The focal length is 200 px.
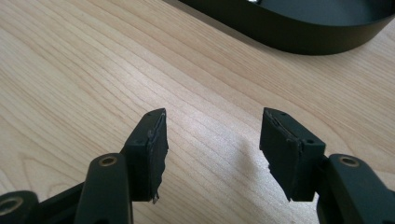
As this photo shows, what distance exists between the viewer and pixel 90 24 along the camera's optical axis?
0.17 meters

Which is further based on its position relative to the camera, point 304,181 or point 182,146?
point 182,146

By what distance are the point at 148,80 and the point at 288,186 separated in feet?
0.37

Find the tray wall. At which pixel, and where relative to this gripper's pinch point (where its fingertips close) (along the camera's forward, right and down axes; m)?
(298, 35), offset (0.027, 0.062, -0.059)

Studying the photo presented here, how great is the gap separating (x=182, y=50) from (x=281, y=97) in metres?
0.08

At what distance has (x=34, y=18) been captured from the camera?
174 mm

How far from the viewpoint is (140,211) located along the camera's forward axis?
117 millimetres

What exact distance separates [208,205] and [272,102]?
7.9 centimetres

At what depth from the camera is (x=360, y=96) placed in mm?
141

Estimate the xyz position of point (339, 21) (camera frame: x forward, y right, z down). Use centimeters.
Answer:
(16.4, 11.6, -7.4)

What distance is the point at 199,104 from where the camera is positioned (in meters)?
0.14

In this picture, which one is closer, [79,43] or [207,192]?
[207,192]

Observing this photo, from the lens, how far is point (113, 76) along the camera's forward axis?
0.15m

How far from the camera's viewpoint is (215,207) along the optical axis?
0.383ft

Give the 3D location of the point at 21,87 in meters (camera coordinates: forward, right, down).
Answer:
(0.149, -0.130, -0.018)

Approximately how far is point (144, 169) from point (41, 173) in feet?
0.33

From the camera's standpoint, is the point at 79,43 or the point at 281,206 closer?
the point at 281,206

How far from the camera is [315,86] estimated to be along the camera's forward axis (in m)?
0.14
